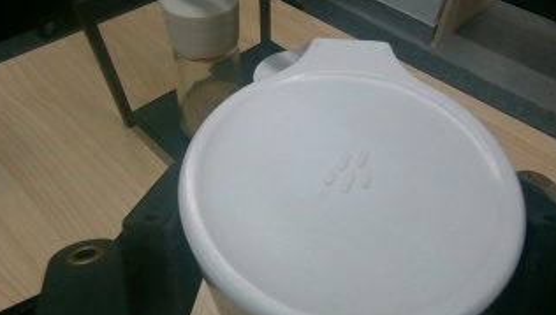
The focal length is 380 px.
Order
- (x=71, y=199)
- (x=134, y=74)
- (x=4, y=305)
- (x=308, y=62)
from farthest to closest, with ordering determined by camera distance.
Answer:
1. (x=134, y=74)
2. (x=71, y=199)
3. (x=4, y=305)
4. (x=308, y=62)

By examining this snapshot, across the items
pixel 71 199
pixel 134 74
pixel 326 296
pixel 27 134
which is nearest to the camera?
pixel 326 296

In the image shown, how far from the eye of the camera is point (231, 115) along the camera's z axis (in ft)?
0.290

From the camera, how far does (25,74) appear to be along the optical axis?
51.2cm

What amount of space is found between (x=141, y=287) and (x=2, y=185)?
406mm

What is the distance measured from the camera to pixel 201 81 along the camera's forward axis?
333mm

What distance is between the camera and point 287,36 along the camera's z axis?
572 millimetres

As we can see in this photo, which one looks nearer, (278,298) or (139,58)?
(278,298)

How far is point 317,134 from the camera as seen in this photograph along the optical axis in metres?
0.084

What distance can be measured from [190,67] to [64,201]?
18.8cm

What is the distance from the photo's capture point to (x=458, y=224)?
2.73 inches

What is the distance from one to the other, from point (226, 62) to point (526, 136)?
361 millimetres

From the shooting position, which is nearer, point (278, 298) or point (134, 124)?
point (278, 298)

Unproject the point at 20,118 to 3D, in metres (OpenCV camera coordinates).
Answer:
(-0.302, -0.046, 0.461)

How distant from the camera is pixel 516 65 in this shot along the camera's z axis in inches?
64.80

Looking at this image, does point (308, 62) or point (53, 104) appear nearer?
point (308, 62)

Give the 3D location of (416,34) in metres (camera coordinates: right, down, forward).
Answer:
(0.654, -0.583, 1.770)

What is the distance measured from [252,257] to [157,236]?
0.019 metres

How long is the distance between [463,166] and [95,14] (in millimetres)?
361

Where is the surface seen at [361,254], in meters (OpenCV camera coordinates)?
(0.015, 0.017, 0.067)

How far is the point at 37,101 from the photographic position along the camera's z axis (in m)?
0.481

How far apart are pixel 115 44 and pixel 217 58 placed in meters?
0.323

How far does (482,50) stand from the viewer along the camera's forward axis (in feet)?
5.668
